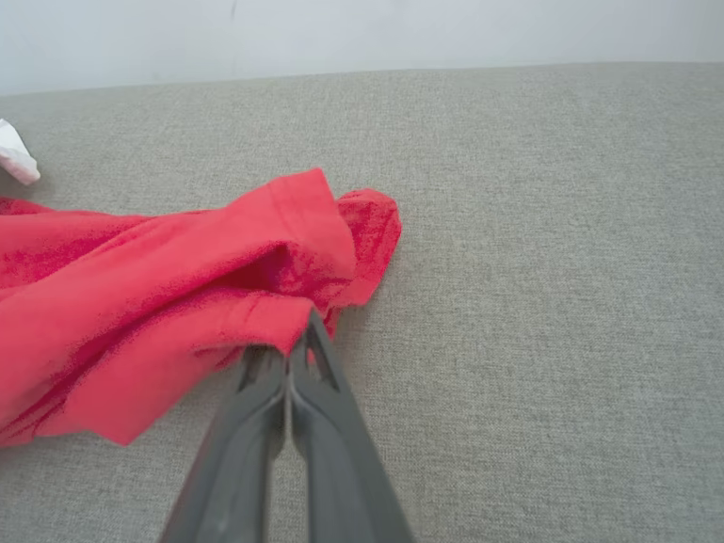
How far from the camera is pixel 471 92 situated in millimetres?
351

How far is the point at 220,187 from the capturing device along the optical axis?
27.9cm

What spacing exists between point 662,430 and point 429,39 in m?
0.48

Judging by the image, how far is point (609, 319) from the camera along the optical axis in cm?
21.1

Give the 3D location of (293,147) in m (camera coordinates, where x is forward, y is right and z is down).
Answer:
(0.308, -0.046, -0.082)

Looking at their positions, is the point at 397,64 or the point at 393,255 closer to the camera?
the point at 393,255

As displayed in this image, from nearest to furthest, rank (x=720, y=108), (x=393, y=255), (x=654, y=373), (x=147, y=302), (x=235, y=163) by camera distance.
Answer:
(x=147, y=302) < (x=654, y=373) < (x=393, y=255) < (x=235, y=163) < (x=720, y=108)

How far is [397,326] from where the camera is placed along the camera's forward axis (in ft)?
0.69

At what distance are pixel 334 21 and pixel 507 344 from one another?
454 mm

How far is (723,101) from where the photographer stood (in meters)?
0.34

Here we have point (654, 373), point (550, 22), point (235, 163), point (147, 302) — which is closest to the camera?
point (147, 302)

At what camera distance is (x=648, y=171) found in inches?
10.94

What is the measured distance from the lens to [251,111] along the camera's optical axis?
0.35 meters

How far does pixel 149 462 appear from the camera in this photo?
0.565 ft

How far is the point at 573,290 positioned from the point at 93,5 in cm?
59.1

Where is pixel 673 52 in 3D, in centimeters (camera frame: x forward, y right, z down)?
(53.8, 33.3, -23.5)

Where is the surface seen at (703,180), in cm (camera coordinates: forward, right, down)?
(27.3, 18.7, -5.0)

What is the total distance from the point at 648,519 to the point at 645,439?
0.096 feet

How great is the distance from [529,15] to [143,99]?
402 millimetres

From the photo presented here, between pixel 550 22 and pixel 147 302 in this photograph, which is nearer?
pixel 147 302

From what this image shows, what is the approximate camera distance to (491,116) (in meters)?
0.32

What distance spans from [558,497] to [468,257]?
11.4 centimetres

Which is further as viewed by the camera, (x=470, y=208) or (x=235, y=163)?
(x=235, y=163)
